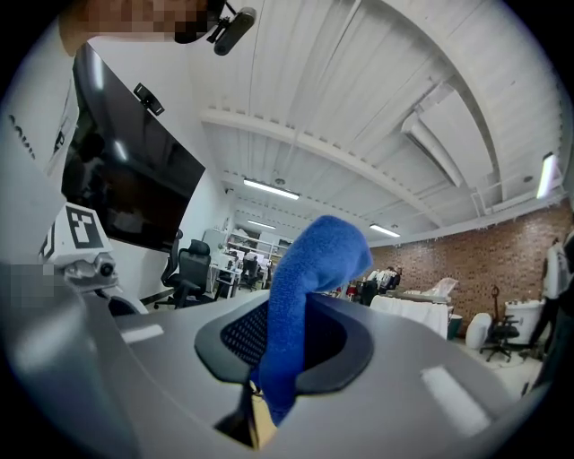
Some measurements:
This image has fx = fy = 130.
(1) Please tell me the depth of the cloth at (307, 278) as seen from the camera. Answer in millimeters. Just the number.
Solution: 84
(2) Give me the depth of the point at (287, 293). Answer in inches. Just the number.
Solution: 3.1
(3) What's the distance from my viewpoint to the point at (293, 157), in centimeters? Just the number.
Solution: 217.7
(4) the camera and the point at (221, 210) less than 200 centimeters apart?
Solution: no
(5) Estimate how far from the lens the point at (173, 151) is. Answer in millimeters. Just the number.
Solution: 655
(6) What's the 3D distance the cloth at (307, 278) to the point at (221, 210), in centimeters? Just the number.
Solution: 422.7
